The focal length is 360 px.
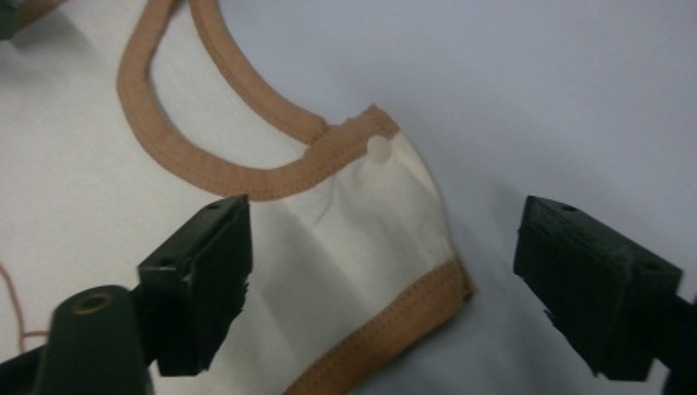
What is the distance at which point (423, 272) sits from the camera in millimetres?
110

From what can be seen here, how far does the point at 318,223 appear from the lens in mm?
118

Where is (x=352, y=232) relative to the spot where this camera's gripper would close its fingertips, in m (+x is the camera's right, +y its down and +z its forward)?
(-0.007, 0.005, 0.004)

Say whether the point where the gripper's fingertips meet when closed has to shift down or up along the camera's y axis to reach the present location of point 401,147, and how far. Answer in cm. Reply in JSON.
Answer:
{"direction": "up", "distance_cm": 2.4}

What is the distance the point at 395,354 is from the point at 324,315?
2.3 cm

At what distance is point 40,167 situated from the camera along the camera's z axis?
12.9 cm

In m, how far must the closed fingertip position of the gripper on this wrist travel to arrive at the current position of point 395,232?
0.009

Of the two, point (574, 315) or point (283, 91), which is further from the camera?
point (283, 91)

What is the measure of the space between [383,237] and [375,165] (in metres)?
0.03

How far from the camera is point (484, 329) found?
0.10m

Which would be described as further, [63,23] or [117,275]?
[63,23]

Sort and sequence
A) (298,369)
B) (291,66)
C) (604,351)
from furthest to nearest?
(291,66)
(298,369)
(604,351)

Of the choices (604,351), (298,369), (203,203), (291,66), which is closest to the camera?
(604,351)

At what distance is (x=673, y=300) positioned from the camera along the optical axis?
6.0 cm

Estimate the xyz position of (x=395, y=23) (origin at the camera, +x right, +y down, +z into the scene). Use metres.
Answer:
(0.020, -0.073, 0.151)

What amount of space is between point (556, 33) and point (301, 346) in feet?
0.51

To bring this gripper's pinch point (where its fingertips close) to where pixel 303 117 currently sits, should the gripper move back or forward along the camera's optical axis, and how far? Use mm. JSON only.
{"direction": "forward", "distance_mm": 21}

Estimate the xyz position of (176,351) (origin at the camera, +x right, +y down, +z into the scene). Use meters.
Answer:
(-0.031, 0.028, 0.064)

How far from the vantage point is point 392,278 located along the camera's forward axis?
11.0 cm

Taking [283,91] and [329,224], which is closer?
[329,224]

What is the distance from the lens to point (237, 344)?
0.10 meters

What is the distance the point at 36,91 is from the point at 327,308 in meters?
0.15

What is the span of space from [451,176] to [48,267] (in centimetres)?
13.6

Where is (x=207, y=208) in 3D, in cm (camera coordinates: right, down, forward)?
(-3.3, 0.3, 8.5)

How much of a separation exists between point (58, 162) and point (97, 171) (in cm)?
1.7

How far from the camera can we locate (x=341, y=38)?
0.488 feet

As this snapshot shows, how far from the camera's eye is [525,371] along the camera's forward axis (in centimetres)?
9.9
